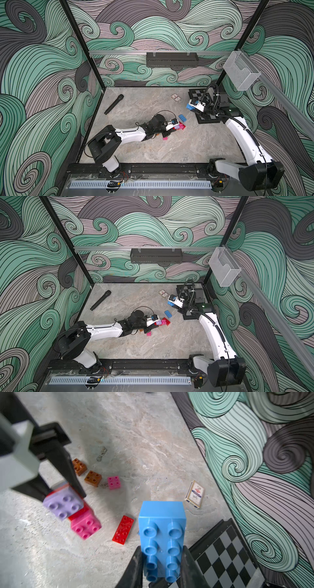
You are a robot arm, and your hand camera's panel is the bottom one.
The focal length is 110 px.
The real-world width of the small pink brick seen at (113,483) is close to 3.4 cm.
From the lens, the small pink brick seen at (113,483) is about 32.5 cm away.
